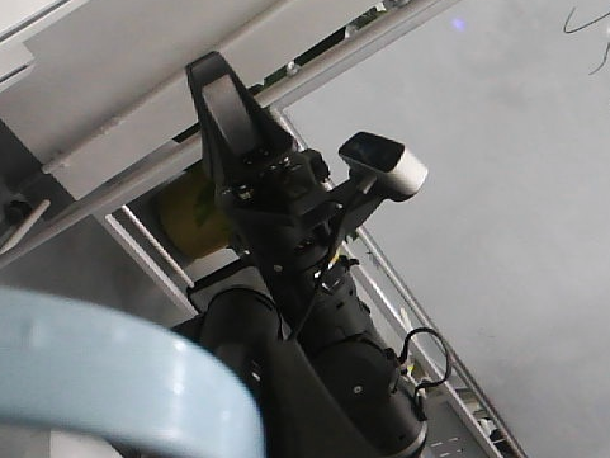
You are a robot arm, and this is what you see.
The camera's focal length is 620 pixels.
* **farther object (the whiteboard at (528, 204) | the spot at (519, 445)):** The spot at (519, 445).
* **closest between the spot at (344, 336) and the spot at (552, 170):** The spot at (344, 336).
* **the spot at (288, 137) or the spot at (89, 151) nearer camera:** The spot at (288, 137).
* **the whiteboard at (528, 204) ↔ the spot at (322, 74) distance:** 40.6 cm.
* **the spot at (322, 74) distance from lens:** 100.0 cm.
